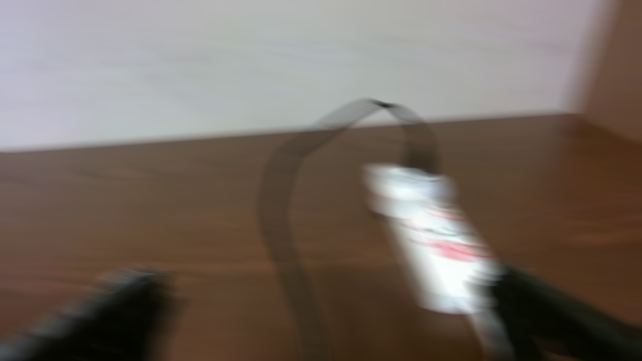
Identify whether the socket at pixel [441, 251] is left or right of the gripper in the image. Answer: right
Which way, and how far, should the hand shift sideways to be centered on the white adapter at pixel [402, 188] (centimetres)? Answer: right by 8.8 cm
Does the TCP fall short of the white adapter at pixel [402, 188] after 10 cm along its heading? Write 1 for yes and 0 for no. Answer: 1
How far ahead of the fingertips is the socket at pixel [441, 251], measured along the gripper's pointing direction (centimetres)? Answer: 17.3 cm
